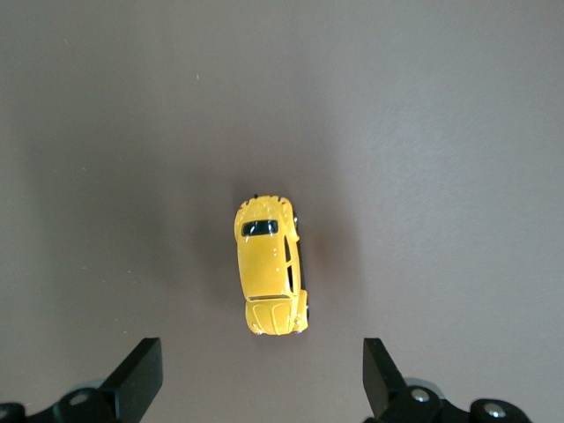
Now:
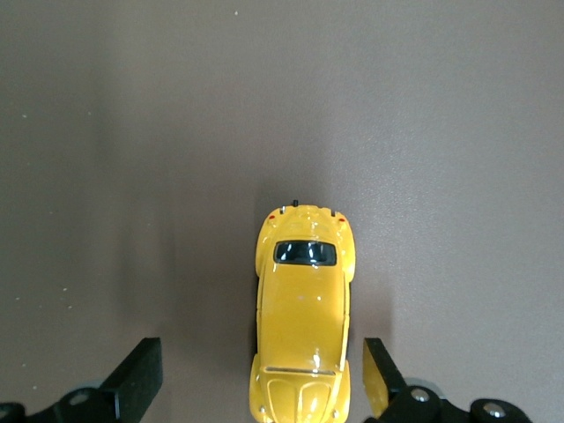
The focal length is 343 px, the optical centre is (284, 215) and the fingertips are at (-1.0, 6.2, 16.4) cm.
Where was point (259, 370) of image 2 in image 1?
[247, 300]
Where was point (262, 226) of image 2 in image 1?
[236, 214]
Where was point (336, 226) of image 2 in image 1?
[280, 207]
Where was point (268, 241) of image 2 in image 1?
[239, 223]
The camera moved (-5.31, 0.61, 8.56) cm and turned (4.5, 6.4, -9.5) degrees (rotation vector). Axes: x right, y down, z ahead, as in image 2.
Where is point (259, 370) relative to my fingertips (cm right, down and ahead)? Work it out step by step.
In image 1: (247, 300)
Lens distortion: small
Without the rotation = (247, 300) rotated by (-4.5, -6.4, 9.5) degrees = (190, 320)
Shift in x = 190 - 259 = -69 px
Pixels from centre = 190 - 284 = -94 px
Depth = (focal length * move right - pixels from centre * move ahead) / shift = (343 * (-5.31) - (-94) * 8.56) / (-69) = (-1821.33 - (-804.64)) / (-69) = -1016.69 / (-69) = 14.7 cm
Right of the camera = (x - centre x) * depth / focal length = (259 - 284) * 14.7 / 343 = -1.1 cm
Down from the camera = (y - centre y) * depth / focal length = (370 - 215) * 14.7 / 343 = 6.6 cm
From the fingertips = (right, down, depth) - fingertips = (-1.1, 6.6, 14.7) - (-1.0, 6.2, 16.4) = (-0.1, 0.4, -1.7) cm
Between the fingers? yes
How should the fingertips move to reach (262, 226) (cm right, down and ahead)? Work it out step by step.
In image 1: (236, 214)
Lens distortion: small
Without the rotation = (236, 214) rotated by (-4.5, -6.4, 9.5) degrees = (195, 230)
Shift in x = 195 - 262 = -67 px
Pixels from centre = 195 - 284 = -89 px
Depth = (focal length * move right - pixels from centre * move ahead) / shift = (343 * (-5.31) - (-89) * 8.56) / (-67) = (-1821.33 - (-761.84)) / (-67) = -1059.49 / (-67) = 15.8 cm
Right of the camera = (x - centre x) * depth / focal length = (262 - 284) * 15.8 / 343 = -1.0 cm
Down from the camera = (y - centre y) * depth / focal length = (226 - 215) * 15.8 / 343 = 0.5 cm
From the fingertips = (right, down, depth) - fingertips = (-1.0, 0.5, 15.8) - (-1.0, 6.2, 16.4) = (0.0, -5.7, -0.6) cm
Between the fingers? no
